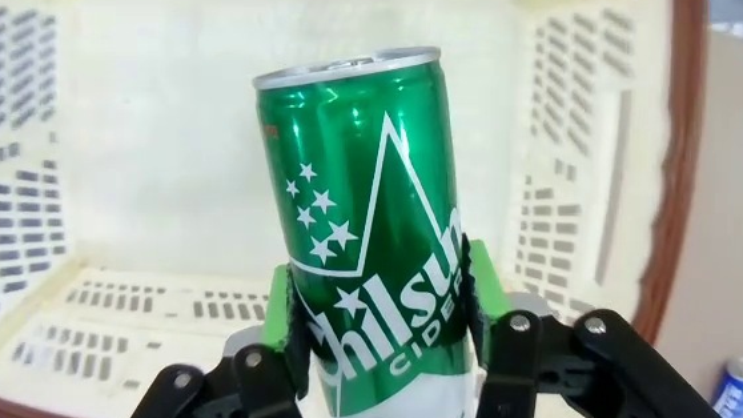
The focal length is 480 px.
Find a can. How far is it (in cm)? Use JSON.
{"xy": [354, 129], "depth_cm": 10.5}
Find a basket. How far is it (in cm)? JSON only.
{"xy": [103, 24], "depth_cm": 34.1}
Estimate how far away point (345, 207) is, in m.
0.11
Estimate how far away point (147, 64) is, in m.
0.35
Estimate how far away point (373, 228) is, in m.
0.11
